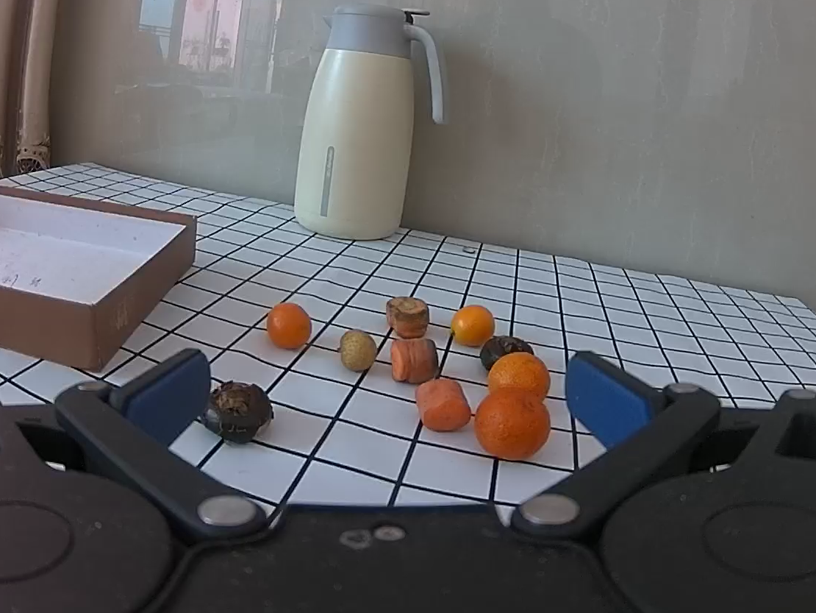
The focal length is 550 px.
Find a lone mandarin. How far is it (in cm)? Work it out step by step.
Location: (290, 324)
Opposite edges: (288, 302), (288, 350)
Span in the image = 350 - 302 = 48 px
Physical span: about 3.4 cm
Distance = focal length * physical span / span in the image = 550 * 3.4 / 48 = 39.0 cm
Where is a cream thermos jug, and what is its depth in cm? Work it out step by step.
Location: (352, 137)
Opposite edges: (351, 240), (394, 8)
Span in the image = sqrt((394 - 351)^2 + (240 - 8)^2) = 236 px
Physical span: about 27.7 cm
Distance = focal length * physical span / span in the image = 550 * 27.7 / 236 = 64.6 cm
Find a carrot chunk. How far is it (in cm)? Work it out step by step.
Location: (441, 406)
Opposite edges: (419, 414), (466, 398)
Span in the image = sqrt((466 - 419)^2 + (414 - 398)^2) = 50 px
Physical span: about 2.9 cm
Distance = focal length * physical span / span in the image = 550 * 2.9 / 50 = 31.9 cm
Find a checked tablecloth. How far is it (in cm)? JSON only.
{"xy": [625, 314], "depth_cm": 53.0}
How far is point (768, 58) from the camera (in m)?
0.589
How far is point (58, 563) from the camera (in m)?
0.041
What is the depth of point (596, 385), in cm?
11.0
